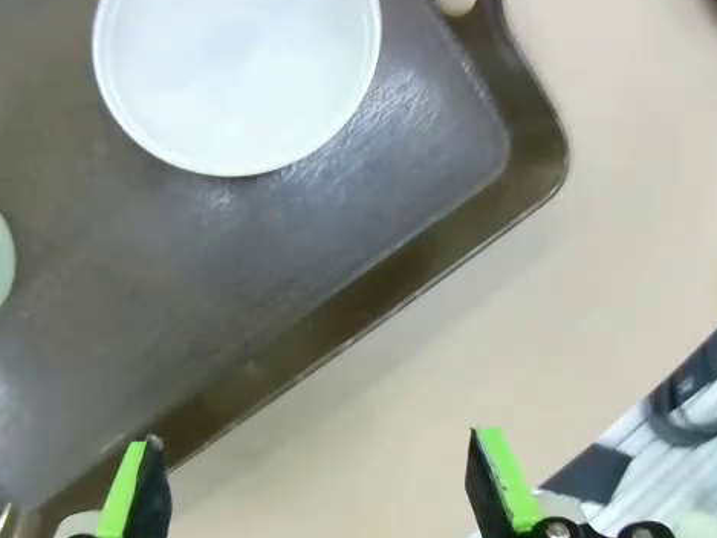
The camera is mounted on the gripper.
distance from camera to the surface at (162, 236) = 25.8 cm
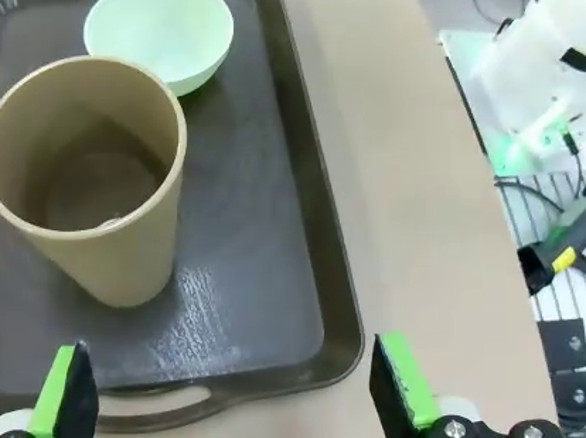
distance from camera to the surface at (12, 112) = 20.0 cm
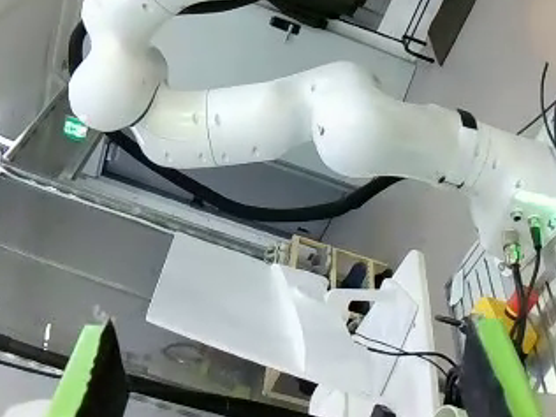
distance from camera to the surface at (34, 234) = 374.0 cm
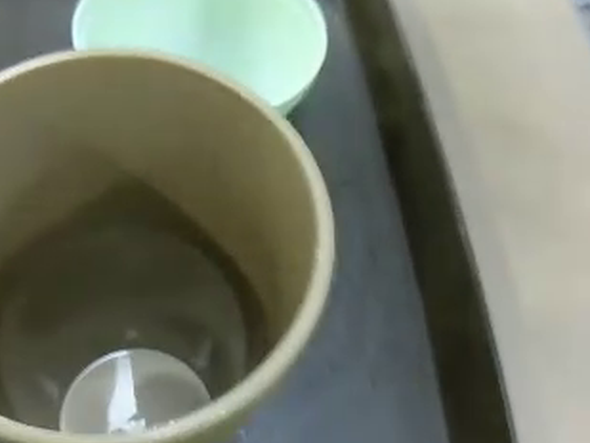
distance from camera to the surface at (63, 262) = 20.1 cm
